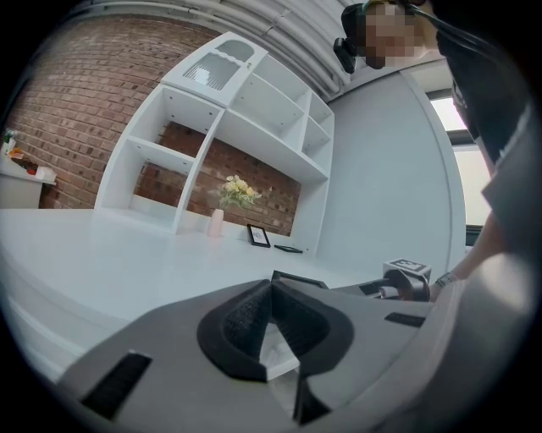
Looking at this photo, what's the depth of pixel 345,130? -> 1.048 meters.
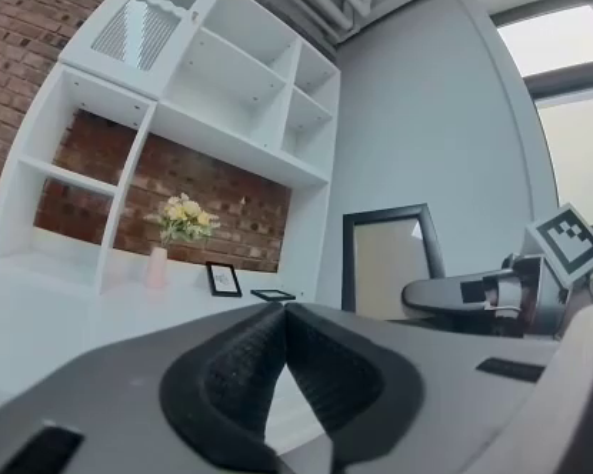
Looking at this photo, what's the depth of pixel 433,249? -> 0.227 meters.
